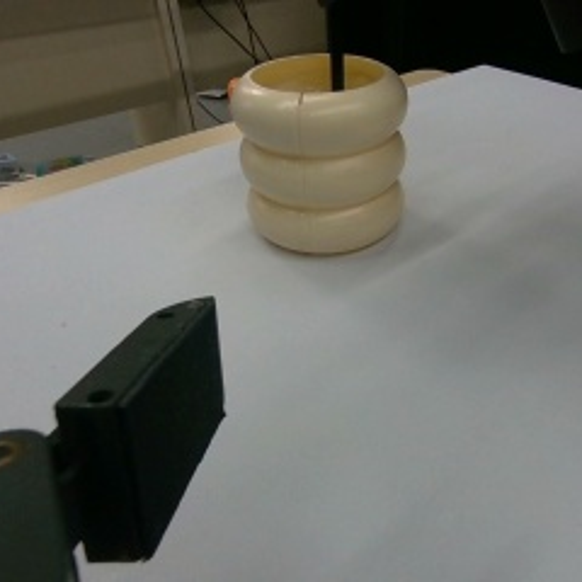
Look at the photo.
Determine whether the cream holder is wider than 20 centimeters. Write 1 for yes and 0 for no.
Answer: 0
